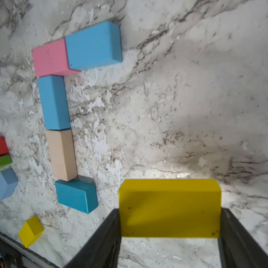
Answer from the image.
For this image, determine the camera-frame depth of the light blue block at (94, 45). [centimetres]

Estimated at 14.4cm.

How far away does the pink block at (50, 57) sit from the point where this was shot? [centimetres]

Close to 18.3cm.

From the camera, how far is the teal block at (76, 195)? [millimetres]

The depth is 203mm.

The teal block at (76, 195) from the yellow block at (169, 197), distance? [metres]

Best guess: 0.153m.

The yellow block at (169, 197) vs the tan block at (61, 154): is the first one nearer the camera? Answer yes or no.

Yes

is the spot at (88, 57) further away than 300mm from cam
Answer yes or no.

No

